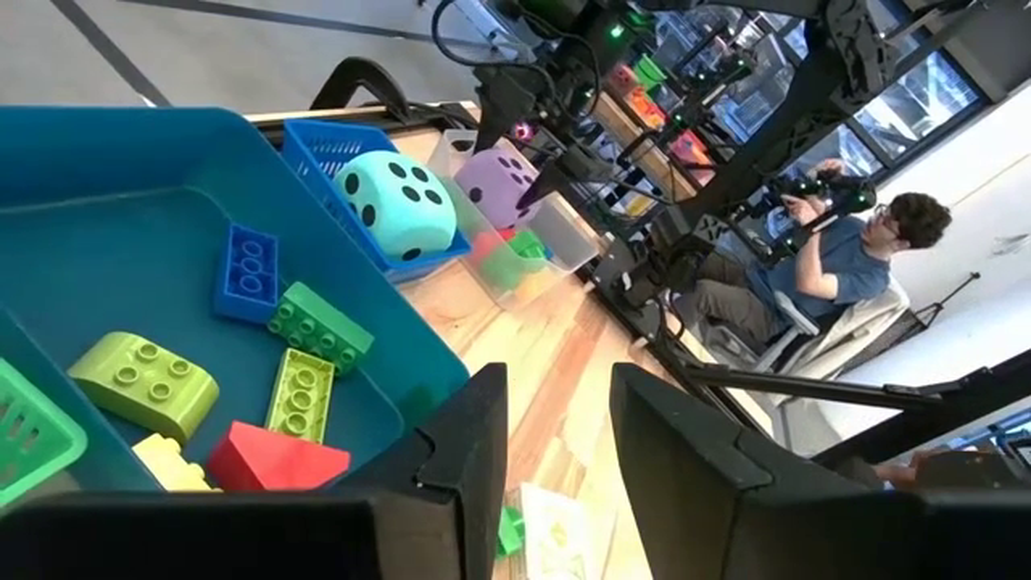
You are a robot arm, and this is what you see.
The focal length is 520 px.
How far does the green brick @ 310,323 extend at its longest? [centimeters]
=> I'd guess 6 centimeters.
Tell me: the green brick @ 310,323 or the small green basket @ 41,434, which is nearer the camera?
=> The small green basket is nearer the lens.
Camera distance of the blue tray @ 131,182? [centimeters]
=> 33 centimeters.
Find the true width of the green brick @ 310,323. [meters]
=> Probably around 0.03 meters.
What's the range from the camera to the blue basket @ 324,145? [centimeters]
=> Estimated at 44 centimeters.
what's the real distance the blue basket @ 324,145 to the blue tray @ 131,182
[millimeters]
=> Best guess: 153 millimeters.
